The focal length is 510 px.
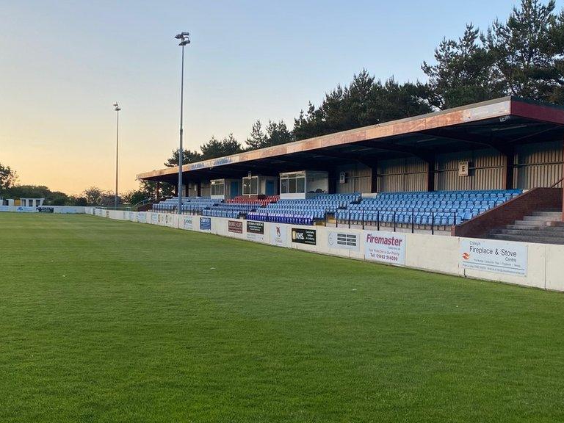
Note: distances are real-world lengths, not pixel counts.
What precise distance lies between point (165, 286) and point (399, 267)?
25.8ft

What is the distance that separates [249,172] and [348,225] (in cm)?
2205

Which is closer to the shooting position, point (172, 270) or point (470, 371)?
point (470, 371)

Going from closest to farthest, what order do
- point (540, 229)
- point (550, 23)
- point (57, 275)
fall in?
point (57, 275)
point (540, 229)
point (550, 23)

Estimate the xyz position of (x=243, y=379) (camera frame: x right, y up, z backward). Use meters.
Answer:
(-0.39, -1.71, -5.21)

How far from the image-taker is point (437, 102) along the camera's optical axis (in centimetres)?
4347

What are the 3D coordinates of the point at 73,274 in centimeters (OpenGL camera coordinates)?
(-516, -155, -1274)

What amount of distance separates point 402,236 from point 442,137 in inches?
377

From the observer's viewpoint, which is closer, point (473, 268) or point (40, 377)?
point (40, 377)

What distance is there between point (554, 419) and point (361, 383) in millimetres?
1745

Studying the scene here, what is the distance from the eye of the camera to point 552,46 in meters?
31.2

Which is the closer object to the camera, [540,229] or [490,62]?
[540,229]

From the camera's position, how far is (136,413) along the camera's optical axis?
4317 mm

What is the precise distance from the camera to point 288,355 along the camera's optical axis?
20.0 feet

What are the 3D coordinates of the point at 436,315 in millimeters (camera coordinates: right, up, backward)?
(2641, -1775, -8663)

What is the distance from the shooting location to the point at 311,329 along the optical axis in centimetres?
748

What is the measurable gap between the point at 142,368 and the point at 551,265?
10.0m

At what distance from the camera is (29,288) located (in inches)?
412

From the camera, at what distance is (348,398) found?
4.75m

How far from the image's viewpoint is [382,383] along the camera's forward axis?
5.17 m

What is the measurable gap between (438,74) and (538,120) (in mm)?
25963

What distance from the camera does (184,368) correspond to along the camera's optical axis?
217 inches

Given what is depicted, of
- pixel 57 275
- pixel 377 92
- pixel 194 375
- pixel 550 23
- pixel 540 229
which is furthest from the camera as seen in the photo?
pixel 377 92
